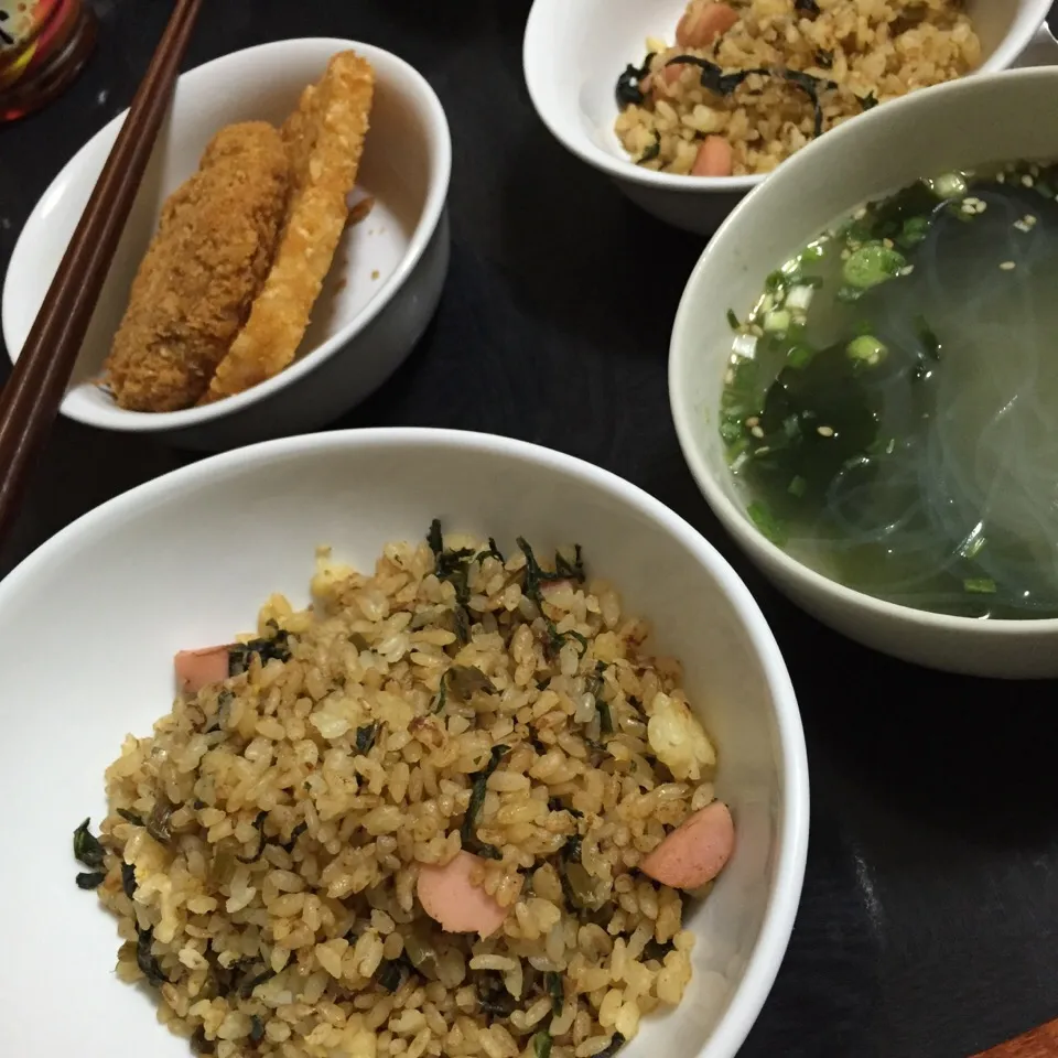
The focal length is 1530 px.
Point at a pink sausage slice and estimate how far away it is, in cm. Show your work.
Pixel: (693, 850)
Edge pixels: (656, 881), (730, 818)
Apparent size = sqrt((730 - 656)^2 + (881 - 818)^2) = 97 px
Actual size ≈ 1.7 cm
Depth = focal length * actual size / apparent size = 1530 * 1.7 / 97 = 26.8 cm
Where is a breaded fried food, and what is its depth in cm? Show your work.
Pixel: (305, 224)
Edge pixels: (249, 386), (355, 55)
Apparent size = sqrt((355 - 249)^2 + (386 - 55)^2) = 348 px
Actual size ≈ 7.9 cm
Depth = focal length * actual size / apparent size = 1530 * 7.9 / 348 = 34.7 cm
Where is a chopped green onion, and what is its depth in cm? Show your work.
Pixel: (872, 266)
Edge pixels: (842, 276), (903, 255)
Apparent size = sqrt((903 - 842)^2 + (276 - 255)^2) = 65 px
Actual size ≈ 1.3 cm
Depth = focal length * actual size / apparent size = 1530 * 1.3 / 65 = 30.6 cm
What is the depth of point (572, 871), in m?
0.273
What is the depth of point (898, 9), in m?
0.369
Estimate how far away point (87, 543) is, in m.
0.298
